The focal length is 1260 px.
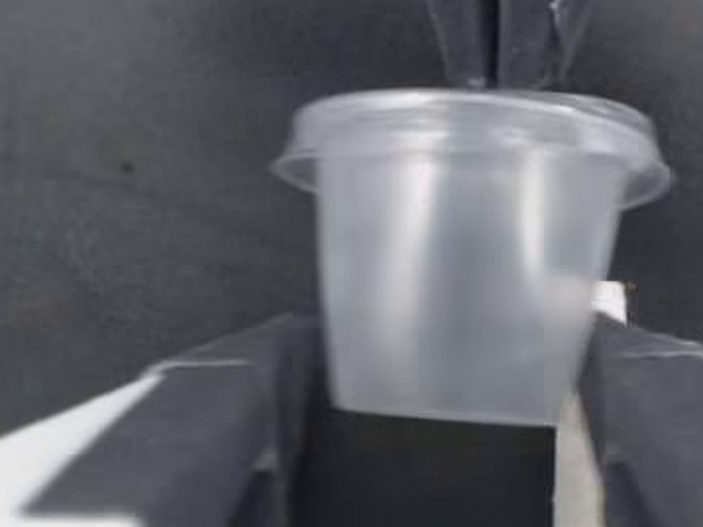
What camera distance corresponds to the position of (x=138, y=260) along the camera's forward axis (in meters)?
0.178

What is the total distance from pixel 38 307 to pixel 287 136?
0.042 m

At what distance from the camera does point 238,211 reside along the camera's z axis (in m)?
0.180

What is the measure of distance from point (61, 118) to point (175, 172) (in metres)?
0.019

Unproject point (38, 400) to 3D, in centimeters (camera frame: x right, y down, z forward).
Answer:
(-4.1, 1.8, 17.0)

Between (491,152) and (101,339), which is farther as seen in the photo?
(101,339)

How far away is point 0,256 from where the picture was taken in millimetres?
179

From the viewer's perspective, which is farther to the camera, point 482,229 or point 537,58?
point 537,58

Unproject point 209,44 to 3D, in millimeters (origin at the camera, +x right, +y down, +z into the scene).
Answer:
(-21, -33, 191)

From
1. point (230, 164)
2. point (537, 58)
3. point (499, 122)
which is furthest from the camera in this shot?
point (230, 164)

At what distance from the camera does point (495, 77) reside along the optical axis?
0.152 m

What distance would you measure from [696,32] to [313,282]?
0.070 m

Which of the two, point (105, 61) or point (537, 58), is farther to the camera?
point (105, 61)

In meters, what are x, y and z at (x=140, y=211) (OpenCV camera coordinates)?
(-0.030, -0.007, 0.181)

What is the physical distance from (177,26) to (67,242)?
0.038 meters

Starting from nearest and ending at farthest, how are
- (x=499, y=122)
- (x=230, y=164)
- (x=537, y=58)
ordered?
(x=499, y=122) → (x=537, y=58) → (x=230, y=164)

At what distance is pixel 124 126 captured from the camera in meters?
0.186

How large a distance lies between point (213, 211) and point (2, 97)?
37 mm

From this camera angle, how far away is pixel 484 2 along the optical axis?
0.474 feet

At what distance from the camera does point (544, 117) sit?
11.6 centimetres

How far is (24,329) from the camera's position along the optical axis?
174 mm

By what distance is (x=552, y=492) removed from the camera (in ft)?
0.528
